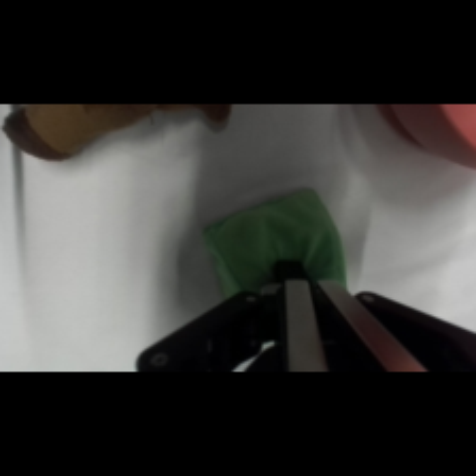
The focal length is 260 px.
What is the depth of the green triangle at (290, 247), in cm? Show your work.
Real size ≈ 7.9 cm
Edges: (218, 272), (337, 232)
Size in the image = sqrt((337 - 218)^2 + (272 - 232)^2) = 126 px
Distance = focal length * real size / size in the image = 260 * 7.9 / 126 = 16.3 cm
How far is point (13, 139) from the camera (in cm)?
12.9
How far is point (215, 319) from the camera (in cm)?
9.8
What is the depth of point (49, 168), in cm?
15.3
